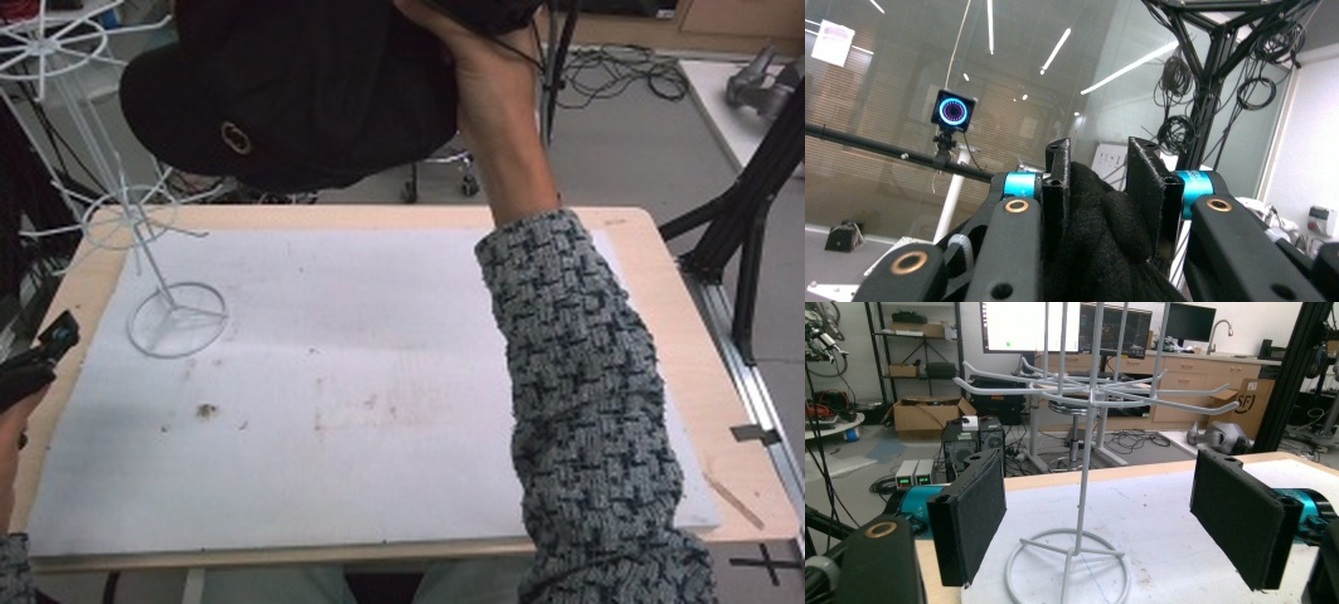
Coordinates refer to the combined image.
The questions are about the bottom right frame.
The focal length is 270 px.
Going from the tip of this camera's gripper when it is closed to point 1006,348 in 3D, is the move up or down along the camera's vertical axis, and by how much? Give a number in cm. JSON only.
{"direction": "up", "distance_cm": 62.1}

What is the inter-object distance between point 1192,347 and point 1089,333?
6.715 ft

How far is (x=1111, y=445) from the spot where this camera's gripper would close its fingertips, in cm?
251.1

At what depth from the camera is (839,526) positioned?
0.933 m

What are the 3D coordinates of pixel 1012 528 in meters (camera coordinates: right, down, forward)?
(-0.080, 0.103, 0.369)

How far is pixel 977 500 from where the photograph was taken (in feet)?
0.251

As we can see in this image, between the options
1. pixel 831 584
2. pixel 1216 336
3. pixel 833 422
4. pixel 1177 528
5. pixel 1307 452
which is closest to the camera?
pixel 831 584

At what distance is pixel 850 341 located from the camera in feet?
8.434

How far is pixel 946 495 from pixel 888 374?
318.6cm

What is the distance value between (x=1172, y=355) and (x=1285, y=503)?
10.404ft

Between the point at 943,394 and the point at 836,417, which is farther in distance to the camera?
the point at 943,394

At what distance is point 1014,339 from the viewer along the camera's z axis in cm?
161.9

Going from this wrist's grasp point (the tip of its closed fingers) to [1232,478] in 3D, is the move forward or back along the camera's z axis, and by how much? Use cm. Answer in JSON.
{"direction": "back", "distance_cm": 3.3}

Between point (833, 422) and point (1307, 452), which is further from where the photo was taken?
point (1307, 452)

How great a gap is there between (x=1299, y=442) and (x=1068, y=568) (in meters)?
3.799

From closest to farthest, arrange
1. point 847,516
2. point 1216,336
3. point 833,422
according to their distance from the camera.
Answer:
point 847,516 < point 833,422 < point 1216,336

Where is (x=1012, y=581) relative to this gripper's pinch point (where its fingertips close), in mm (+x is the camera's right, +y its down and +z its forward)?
(-73, 130, 174)

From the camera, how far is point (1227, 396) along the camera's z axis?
2.880 metres

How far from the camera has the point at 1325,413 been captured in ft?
10.042

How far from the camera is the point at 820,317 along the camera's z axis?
219.2 cm

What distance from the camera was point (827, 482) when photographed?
801 millimetres

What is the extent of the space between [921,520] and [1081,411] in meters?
1.433

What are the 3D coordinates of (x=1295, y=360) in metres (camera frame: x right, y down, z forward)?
(1.264, -0.516, 1.523)

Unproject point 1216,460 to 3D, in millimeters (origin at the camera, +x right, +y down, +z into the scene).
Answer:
(47, 3, 88)

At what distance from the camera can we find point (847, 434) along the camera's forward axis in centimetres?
220.1

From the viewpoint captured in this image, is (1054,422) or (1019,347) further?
(1054,422)

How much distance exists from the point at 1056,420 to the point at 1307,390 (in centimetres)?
310.2
